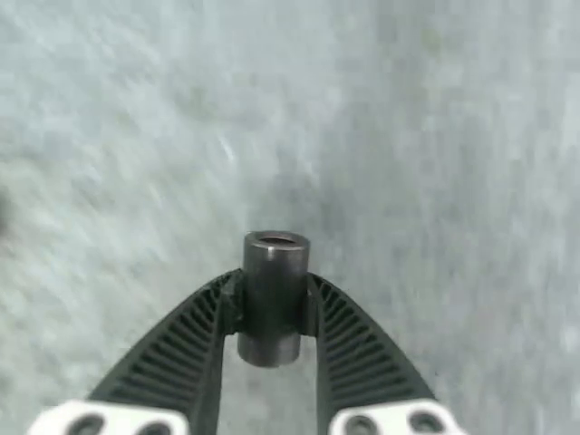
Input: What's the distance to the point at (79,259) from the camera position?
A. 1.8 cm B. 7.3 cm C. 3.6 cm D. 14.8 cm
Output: D
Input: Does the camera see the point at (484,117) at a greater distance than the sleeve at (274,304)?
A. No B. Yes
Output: B
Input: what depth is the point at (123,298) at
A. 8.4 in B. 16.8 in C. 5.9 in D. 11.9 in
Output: C
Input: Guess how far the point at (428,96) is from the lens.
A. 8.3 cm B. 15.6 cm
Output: B
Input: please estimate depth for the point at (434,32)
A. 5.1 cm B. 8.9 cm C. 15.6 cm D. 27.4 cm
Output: C
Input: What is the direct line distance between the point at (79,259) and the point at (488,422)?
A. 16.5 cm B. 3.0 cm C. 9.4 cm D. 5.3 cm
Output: A
